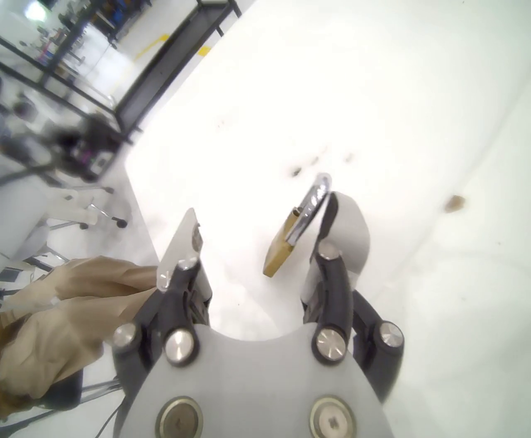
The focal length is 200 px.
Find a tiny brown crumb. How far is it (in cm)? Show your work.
Pixel: (456, 203)
Endpoints: (448, 213), (462, 196)
Size in the image = √((462 − 448)² + (213 − 196)²) = 22 px
Real size ≈ 1.5 cm
Distance from the camera = focal length × real size / size in the image = 200 × 1.5 / 22 = 13.6 cm
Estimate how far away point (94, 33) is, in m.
2.72
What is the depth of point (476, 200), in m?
0.12
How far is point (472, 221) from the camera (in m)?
0.12
